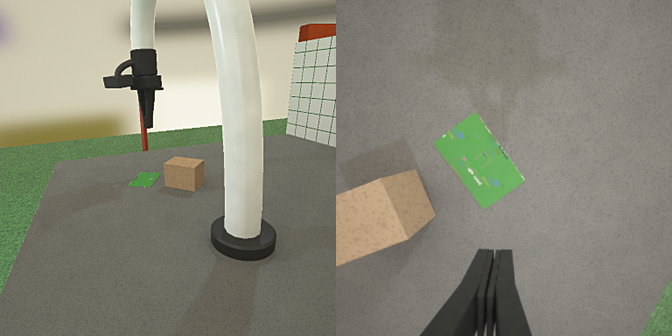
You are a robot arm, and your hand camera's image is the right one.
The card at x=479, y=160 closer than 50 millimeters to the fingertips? no
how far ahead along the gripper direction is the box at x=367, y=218 About 6.0 centimeters, forward only.
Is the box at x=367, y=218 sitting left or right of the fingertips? Looks like left.
